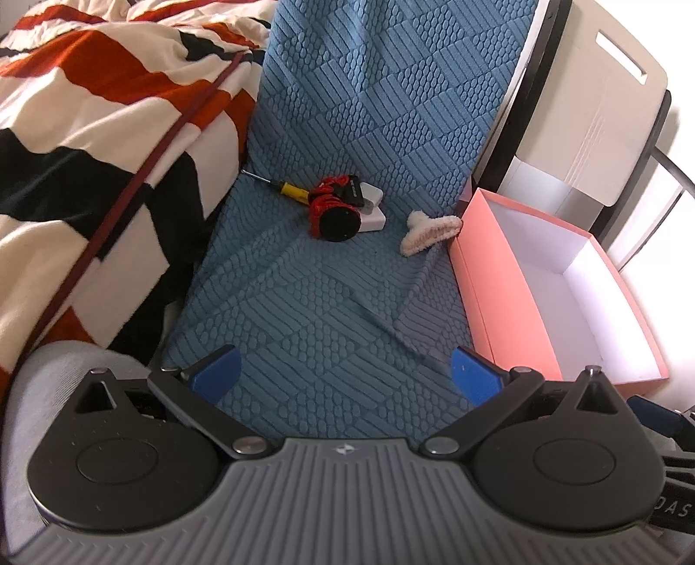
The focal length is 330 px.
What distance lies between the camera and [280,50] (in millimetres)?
382

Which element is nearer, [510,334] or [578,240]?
[510,334]

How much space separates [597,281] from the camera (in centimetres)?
49.3

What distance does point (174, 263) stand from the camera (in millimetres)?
364

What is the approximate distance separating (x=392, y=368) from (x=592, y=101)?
0.52 metres

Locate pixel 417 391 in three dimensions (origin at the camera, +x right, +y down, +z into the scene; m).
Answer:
(0.085, 0.134, 0.361)

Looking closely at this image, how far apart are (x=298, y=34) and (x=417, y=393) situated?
50.1 cm

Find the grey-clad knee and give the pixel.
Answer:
(57, 383)

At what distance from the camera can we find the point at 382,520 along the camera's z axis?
0.138 feet

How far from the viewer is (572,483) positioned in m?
0.04

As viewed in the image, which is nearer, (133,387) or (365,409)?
(133,387)

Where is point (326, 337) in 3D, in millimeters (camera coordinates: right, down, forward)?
(-22, 73, 396)

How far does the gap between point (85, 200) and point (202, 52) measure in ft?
1.21

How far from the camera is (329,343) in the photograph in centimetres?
39.0

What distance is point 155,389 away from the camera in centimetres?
7.8

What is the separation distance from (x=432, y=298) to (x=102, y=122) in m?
0.48

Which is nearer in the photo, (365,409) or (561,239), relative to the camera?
(365,409)

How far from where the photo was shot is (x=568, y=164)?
443 mm
